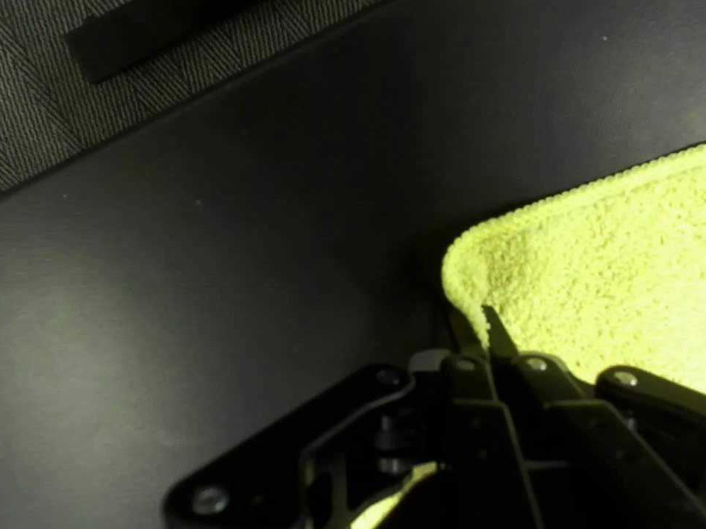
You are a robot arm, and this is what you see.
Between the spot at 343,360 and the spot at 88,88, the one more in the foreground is the spot at 343,360.
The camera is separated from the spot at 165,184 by 0.16 m.
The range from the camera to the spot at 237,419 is 0.18 m.
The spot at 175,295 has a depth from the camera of 0.17 m.
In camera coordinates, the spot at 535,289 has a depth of 0.17 m.
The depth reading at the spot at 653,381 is 0.12 m.
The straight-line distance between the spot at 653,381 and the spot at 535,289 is 0.06 m.
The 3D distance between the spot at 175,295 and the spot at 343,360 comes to 0.06 m.
